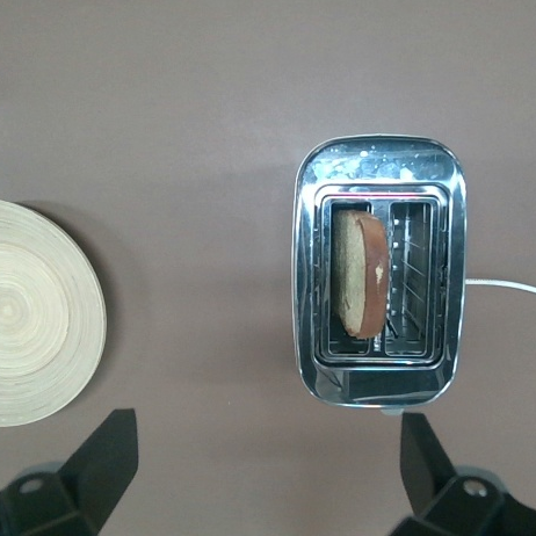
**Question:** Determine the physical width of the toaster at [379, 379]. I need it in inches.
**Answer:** Roughly 6.1 inches.

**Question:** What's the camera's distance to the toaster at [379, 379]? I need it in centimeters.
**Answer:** 41.3 centimeters, roughly.

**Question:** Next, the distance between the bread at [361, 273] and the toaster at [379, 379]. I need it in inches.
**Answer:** About 4.5 inches, straight-line.

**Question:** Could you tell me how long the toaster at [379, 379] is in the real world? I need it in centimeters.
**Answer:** It's 24.5 centimeters long.

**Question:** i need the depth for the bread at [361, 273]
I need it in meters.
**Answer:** I'd estimate 0.362 meters.

